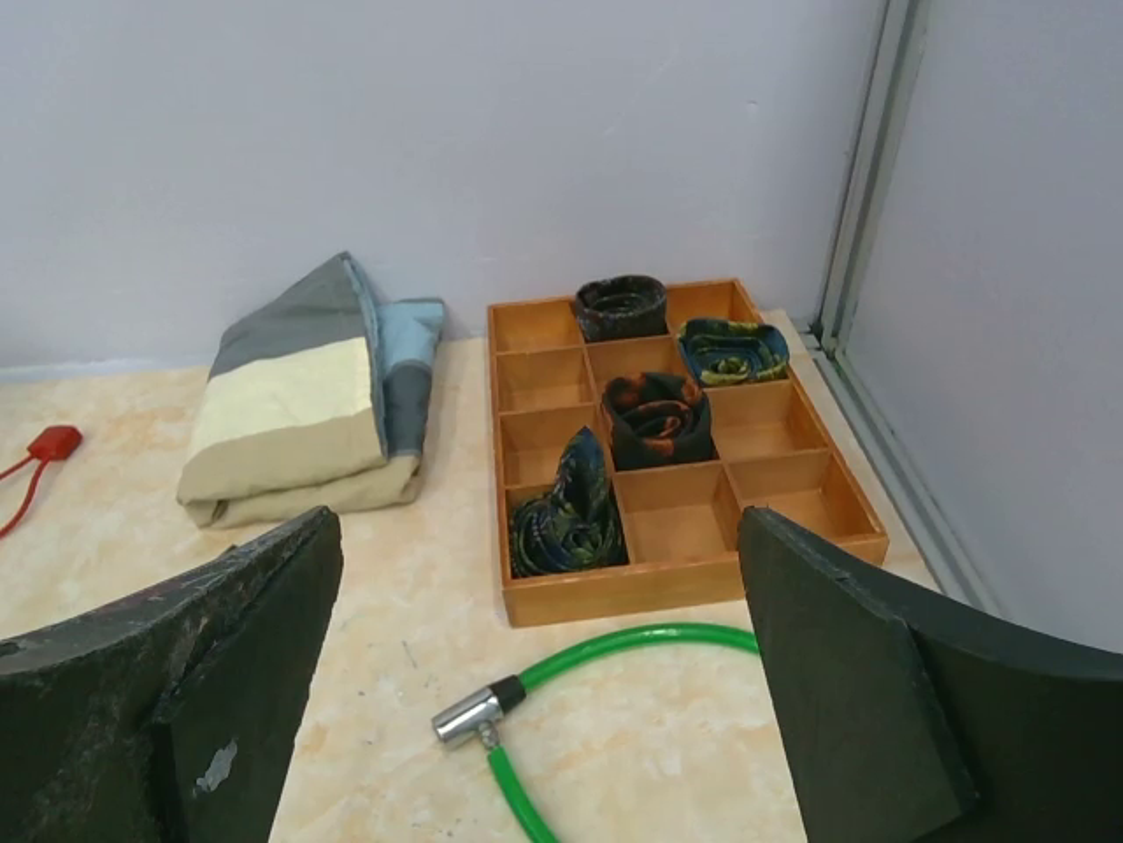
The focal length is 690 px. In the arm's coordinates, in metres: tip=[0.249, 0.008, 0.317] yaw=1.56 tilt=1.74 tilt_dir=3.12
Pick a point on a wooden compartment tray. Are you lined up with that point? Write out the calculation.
Wooden compartment tray: at (778, 461)
Going straight down, the gripper lands: below the image
Error right in the image ≈ 0.153 m
Error up in the image ≈ 0.282 m
Image right, in the arm's axes = (cos(yaw), sin(yaw)) = (cos(1.56), sin(1.56)) = (0.011, 1.000)
Image up, in the arm's axes = (-sin(yaw), cos(yaw)) = (-1.000, 0.011)
Move = error right × image right + error up × image up = 0.153 × (0.011, 1.000) + 0.282 × (-1.000, 0.011) = (-0.280, 0.156) m
Target = tip + move = (0.249, 0.008) + (-0.280, 0.156) = (-0.031, 0.164) m
Length of the move = √((-0.280)² + 0.156²) = 0.321 m
Lined up (within 0.02 m)? 0.321 ≥ 0.02, so no
